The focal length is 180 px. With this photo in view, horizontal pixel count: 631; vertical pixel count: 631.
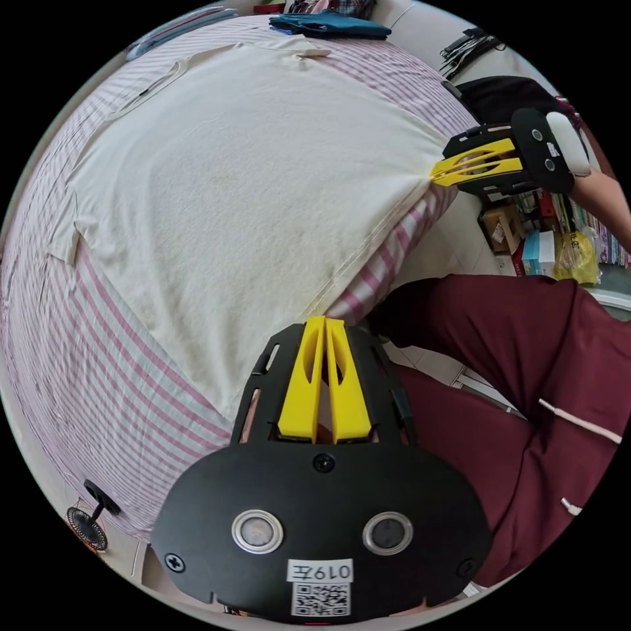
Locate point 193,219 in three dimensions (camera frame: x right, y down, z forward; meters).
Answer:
(-0.145, -0.116, 0.168)

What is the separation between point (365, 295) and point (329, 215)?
0.349ft

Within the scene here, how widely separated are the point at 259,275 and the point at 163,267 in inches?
4.72

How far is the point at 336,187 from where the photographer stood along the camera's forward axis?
192 millimetres

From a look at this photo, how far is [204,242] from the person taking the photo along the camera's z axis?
0.175 metres

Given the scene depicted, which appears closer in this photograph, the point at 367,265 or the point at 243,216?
the point at 243,216

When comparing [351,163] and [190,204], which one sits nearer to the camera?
[190,204]

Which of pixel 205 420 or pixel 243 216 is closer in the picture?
pixel 243 216

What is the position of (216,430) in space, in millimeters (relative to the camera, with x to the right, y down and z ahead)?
(-149, 164, 217)

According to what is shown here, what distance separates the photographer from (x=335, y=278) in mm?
206

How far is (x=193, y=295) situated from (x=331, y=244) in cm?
16.7

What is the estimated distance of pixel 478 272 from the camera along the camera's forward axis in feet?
3.708

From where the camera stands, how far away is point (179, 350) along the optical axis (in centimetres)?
18.0

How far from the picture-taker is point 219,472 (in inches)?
1.58

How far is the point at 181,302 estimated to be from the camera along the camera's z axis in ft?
0.579

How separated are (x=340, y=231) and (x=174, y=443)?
39.4 cm

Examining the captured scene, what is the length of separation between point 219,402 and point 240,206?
237 mm

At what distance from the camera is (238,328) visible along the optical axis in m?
0.194

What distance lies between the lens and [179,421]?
0.201 meters

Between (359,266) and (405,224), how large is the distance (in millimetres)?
95

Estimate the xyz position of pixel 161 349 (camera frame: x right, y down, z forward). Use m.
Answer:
(-0.204, 0.039, 0.187)
